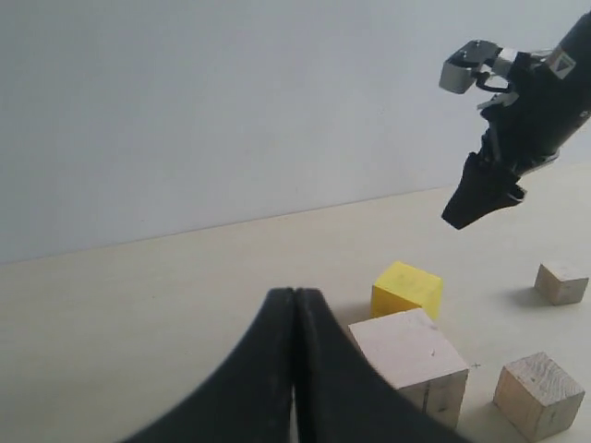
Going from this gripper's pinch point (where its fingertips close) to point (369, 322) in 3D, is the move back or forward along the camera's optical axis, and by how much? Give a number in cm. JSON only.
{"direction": "forward", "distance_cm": 32.1}

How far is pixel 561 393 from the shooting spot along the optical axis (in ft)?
1.316

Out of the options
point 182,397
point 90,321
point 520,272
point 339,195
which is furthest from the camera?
point 339,195

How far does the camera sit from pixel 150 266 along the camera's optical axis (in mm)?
661

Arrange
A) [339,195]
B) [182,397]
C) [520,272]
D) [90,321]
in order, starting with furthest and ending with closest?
[339,195] > [520,272] > [90,321] > [182,397]

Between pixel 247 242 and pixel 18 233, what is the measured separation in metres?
0.329

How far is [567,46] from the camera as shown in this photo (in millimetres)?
336

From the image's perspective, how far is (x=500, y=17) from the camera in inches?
29.48

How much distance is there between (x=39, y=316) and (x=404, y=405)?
61.7cm

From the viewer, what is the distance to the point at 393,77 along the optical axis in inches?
29.09

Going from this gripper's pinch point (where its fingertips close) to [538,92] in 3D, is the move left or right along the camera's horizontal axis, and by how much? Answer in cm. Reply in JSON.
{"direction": "right", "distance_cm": 18.9}

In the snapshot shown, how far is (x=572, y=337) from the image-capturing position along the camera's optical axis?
52.4 cm

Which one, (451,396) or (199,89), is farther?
(199,89)

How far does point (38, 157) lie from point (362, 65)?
0.488 meters

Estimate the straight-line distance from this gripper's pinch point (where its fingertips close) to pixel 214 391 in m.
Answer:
0.051

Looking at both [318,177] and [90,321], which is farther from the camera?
[318,177]

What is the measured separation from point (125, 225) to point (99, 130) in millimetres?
155

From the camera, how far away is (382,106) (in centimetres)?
75.5

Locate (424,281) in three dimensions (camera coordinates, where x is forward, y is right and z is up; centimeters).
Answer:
(52.3, 15.0, -9.2)

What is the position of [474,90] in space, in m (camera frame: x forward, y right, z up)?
(0.798, 0.314, 0.192)

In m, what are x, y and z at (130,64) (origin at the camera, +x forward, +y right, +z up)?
(0.610, -0.217, 0.182)

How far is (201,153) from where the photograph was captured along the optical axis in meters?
0.695

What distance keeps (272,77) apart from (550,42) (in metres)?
0.505

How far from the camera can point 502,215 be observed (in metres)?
0.770

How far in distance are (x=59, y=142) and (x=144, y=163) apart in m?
0.113

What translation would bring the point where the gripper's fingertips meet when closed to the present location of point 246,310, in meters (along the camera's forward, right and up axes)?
(0.454, -0.062, -0.106)

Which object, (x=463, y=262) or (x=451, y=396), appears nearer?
(x=451, y=396)
